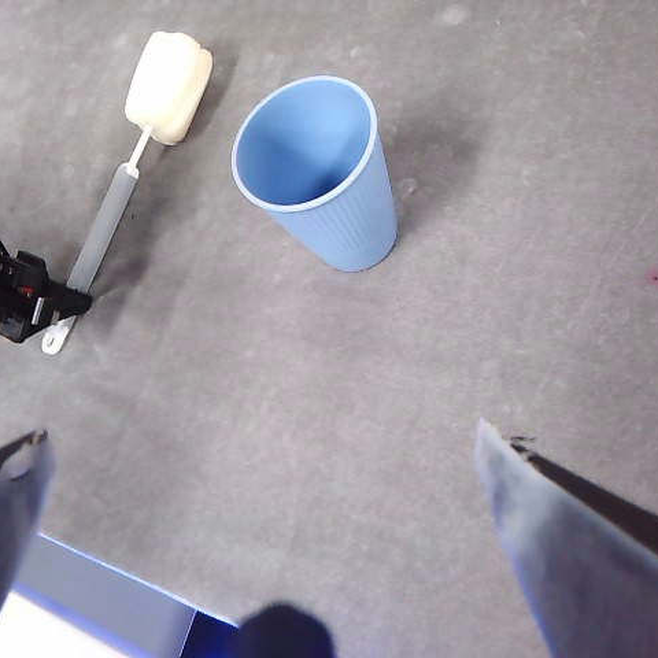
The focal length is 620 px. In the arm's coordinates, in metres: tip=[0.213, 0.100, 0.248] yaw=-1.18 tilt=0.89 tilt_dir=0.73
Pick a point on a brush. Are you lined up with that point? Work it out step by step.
Brush: pixel (110, 228)
Going straight down, the gripper lands at: (433, 557)
Error right in the picture ~ -0.228 m
Error up in the picture ~ 0.254 m
Picture right, in the arm's axes = (cos(yaw), sin(yaw)) = (cos(-1.18), sin(-1.18)) = (0.381, -0.925)
Picture up, in the arm's axes = (-sin(yaw), cos(yaw)) = (0.925, 0.381)
Move = error right * picture right + error up * picture up = -0.228 * (0.381, -0.925) + 0.254 * (0.925, 0.381) = (0.148, 0.308) m
Target = tip + move = (0.213, 0.100) + (0.148, 0.308) = (0.361, 0.408) m
Distance to move = sqrt(0.148**2 + 0.308**2) = 0.342 m
Lined up (within 0.02 m)? 0.342 >= 0.02, so no
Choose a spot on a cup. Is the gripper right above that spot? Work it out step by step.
Cup: pixel (318, 173)
Going straight down, the gripper lands at: (433, 557)
Error right in the picture ~ -0.043 m
Error up in the picture ~ 0.234 m
Picture right, in the arm's axes = (cos(yaw), sin(yaw)) = (cos(-1.18), sin(-1.18)) = (0.381, -0.925)
Picture up, in the arm's axes = (-sin(yaw), cos(yaw)) = (0.925, 0.381)
Move = error right * picture right + error up * picture up = -0.043 * (0.381, -0.925) + 0.234 * (0.925, 0.381) = (0.200, 0.129) m
Target = tip + move = (0.213, 0.100) + (0.200, 0.129) = (0.413, 0.229) m
Distance to move = sqrt(0.200**2 + 0.129**2) = 0.238 m
Lined up (within 0.02 m)? 0.238 >= 0.02, so no
